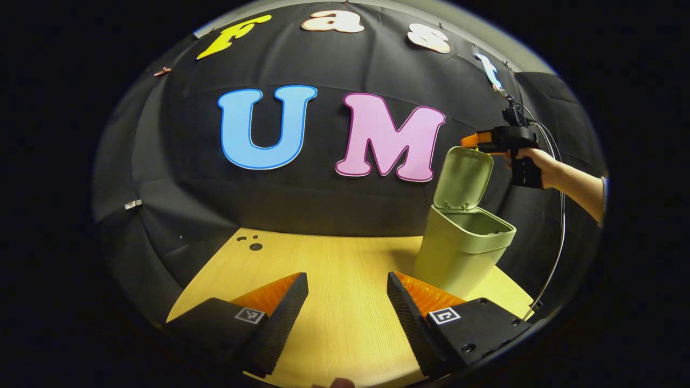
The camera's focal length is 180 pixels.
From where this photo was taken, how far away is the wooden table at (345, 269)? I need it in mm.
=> 523 mm
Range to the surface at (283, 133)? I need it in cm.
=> 44.7 cm
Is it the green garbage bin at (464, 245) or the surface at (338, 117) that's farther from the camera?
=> the surface at (338, 117)
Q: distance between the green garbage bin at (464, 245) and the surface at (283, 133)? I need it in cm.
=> 55.6 cm
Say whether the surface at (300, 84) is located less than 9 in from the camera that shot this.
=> no
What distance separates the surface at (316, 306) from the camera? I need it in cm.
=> 36.1 cm
